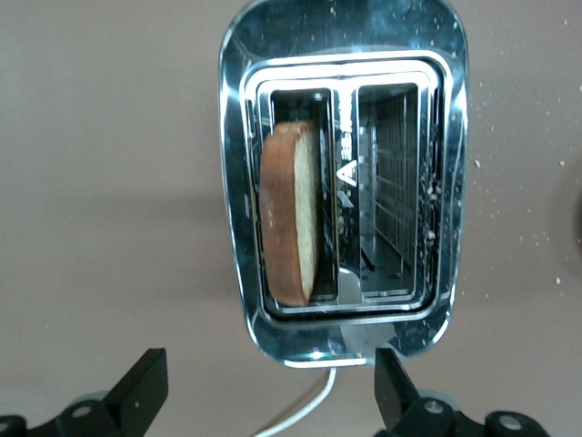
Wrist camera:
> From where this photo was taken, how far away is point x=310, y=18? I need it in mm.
194 millimetres
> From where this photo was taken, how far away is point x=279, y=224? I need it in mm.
174 millimetres
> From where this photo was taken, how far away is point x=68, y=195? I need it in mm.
401 millimetres
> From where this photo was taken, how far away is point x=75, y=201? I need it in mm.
403 millimetres
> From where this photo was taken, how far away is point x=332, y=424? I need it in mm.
484 millimetres
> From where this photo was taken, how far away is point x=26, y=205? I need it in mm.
403 millimetres
